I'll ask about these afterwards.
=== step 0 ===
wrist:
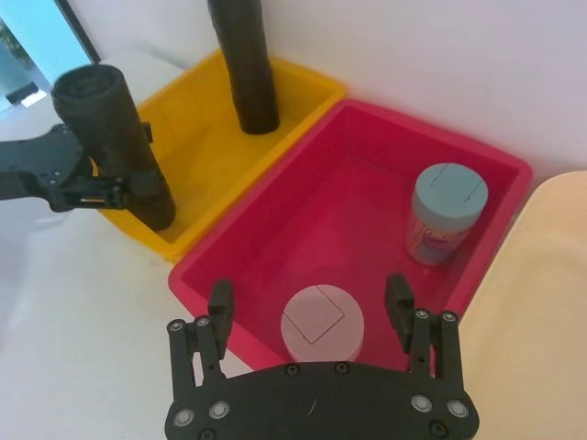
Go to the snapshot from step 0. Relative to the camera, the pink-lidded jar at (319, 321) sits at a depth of 21.2 centimetres.
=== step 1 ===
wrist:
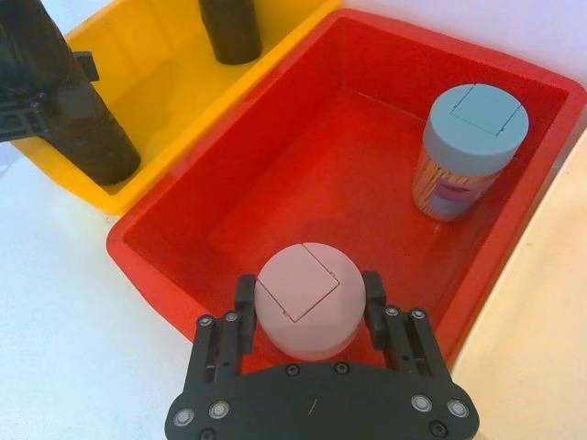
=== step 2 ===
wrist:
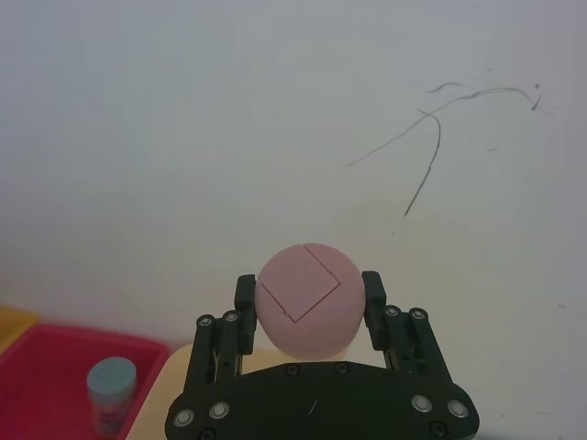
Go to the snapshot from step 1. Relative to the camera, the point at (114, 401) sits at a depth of 23.1 centimetres.
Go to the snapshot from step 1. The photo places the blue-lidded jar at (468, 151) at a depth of 18.1 centimetres.
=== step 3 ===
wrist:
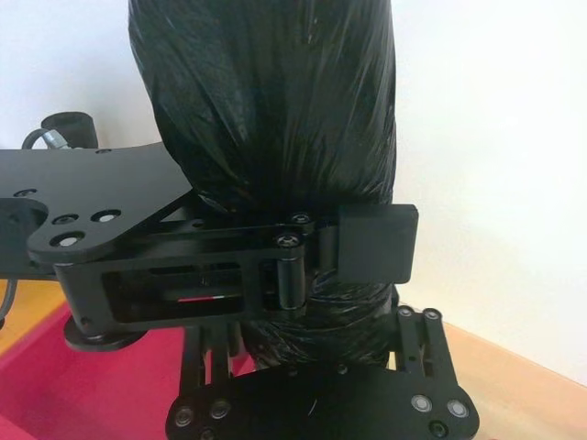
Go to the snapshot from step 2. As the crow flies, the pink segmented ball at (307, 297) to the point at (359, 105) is 24.5 centimetres.
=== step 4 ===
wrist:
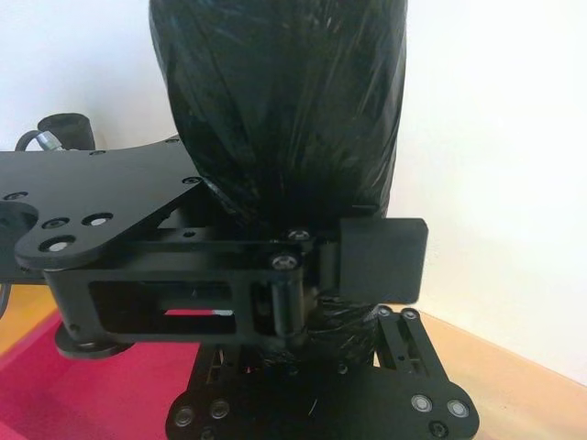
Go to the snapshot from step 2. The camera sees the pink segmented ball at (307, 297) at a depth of 16.1 centimetres.
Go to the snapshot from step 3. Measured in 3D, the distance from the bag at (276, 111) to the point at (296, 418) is 8.1 centimetres.
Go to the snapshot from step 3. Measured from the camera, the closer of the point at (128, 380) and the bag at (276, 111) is the bag at (276, 111).
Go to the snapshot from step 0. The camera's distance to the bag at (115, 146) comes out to 25.8 centimetres.
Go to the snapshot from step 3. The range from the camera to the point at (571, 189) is 24.7 centimetres.
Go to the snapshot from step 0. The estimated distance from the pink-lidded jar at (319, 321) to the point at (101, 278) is 23.7 centimetres.
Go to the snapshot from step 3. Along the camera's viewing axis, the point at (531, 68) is 21.8 centimetres out.
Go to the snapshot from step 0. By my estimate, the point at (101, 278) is 34.1 centimetres from the camera.
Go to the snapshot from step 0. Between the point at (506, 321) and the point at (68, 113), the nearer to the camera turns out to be the point at (68, 113).
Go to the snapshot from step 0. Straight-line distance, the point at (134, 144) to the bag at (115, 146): 1.4 centimetres.
